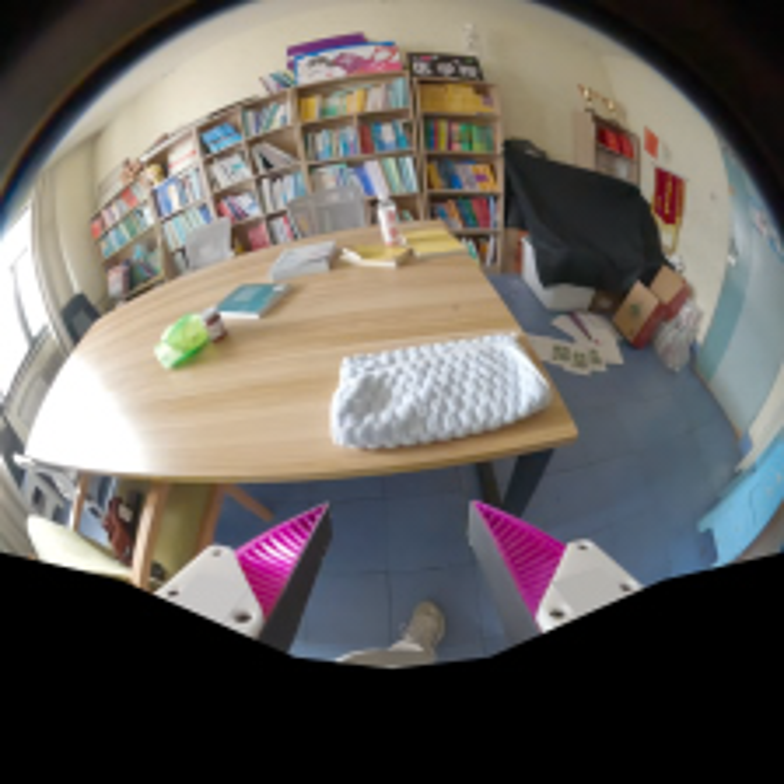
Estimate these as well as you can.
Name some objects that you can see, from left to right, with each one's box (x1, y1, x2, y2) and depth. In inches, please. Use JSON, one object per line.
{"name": "green plastic bag", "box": [154, 315, 210, 368], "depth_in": 27.4}
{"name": "gray chair", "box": [186, 217, 234, 270], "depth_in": 76.6}
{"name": "teal book", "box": [217, 284, 287, 318], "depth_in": 33.8}
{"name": "gray chair", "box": [287, 182, 368, 238], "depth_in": 61.8}
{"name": "yellow book", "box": [340, 245, 413, 270], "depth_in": 37.5}
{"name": "white bottle", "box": [378, 196, 402, 245], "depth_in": 36.7}
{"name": "yellow book", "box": [402, 228, 466, 259], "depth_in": 39.6}
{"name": "wooden bookshelf", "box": [413, 77, 504, 273], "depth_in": 85.8}
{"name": "black cloth cover", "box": [504, 140, 668, 294], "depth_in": 61.9}
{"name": "cardboard box", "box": [612, 284, 665, 350], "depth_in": 56.9}

